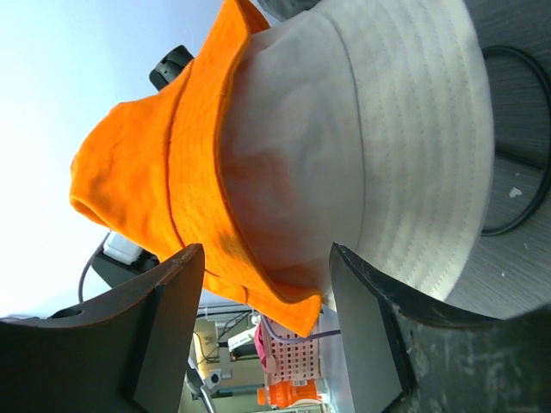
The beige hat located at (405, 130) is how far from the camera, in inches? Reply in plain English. Seen from the camera, the beige hat located at (405, 130) lies at a depth of 6.2 inches.
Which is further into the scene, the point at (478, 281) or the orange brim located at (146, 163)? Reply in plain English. Of the point at (478, 281) and the orange brim located at (146, 163), the camera is farther from the point at (478, 281).
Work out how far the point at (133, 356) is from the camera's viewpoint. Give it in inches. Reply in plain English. Looking through the camera, the point at (133, 356) is about 2.9 inches away.
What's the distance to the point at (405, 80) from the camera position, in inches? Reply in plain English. The estimated depth of the point at (405, 80) from the camera is 6.1 inches.
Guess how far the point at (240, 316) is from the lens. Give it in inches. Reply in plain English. The camera is separated from the point at (240, 316) by 38.5 inches.
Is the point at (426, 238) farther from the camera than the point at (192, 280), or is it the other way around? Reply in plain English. Out of the point at (426, 238) and the point at (192, 280), the one further from the camera is the point at (426, 238).
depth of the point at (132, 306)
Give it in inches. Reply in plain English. The camera is separated from the point at (132, 306) by 3.1 inches.
